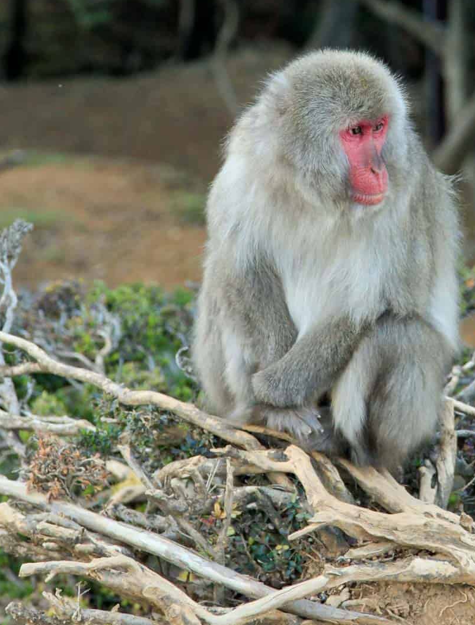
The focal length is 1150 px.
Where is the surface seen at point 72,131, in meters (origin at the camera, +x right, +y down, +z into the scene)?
(-2.45, -2.69, 17.05)

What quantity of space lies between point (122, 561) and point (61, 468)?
0.47 meters

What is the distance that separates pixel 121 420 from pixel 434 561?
1.28 m

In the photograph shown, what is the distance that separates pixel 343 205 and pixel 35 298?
2206 millimetres

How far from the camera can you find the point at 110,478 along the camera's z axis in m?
4.69

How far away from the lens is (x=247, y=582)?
3667 mm

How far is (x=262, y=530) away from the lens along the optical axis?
4055mm

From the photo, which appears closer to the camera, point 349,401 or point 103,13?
point 349,401

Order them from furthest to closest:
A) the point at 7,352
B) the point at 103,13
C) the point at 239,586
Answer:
1. the point at 103,13
2. the point at 7,352
3. the point at 239,586

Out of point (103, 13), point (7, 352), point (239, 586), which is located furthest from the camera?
point (103, 13)

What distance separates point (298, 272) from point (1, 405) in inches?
60.5

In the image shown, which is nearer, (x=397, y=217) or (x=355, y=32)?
(x=397, y=217)

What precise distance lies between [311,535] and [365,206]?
1.13 m

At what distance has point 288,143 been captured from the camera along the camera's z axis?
13.0ft

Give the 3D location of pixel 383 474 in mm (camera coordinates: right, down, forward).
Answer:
(522, 580, 4123)

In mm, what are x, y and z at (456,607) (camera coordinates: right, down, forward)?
(704, 948, 3721)

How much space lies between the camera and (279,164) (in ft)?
13.1

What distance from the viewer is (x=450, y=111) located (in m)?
12.4

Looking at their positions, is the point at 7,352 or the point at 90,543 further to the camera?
the point at 7,352

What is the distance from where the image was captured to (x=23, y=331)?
5181 millimetres

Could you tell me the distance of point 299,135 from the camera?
155 inches

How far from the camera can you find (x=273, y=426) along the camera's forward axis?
165 inches

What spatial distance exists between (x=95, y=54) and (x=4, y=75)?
1684mm
